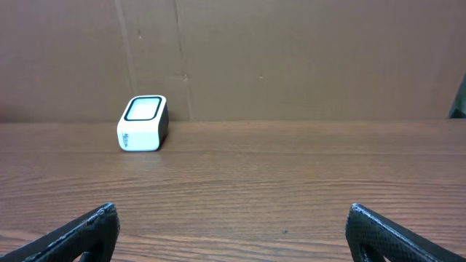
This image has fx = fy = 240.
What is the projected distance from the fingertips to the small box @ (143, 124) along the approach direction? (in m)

approx. 0.385 m

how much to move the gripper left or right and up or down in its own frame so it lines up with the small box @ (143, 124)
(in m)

left by 0.188 m, down by 0.124 m

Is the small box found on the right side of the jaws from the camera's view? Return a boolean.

false

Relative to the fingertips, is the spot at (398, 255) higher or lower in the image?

lower

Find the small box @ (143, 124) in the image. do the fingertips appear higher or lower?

lower

